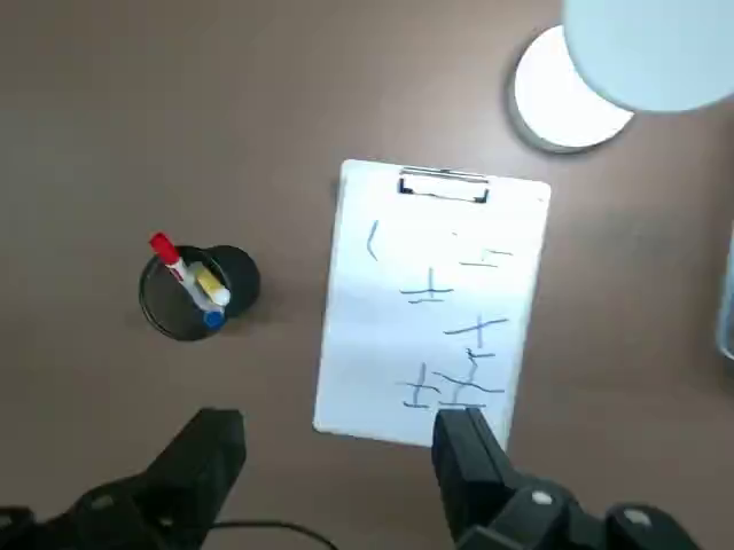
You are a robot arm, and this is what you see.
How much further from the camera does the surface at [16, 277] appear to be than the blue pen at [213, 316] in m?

0.138

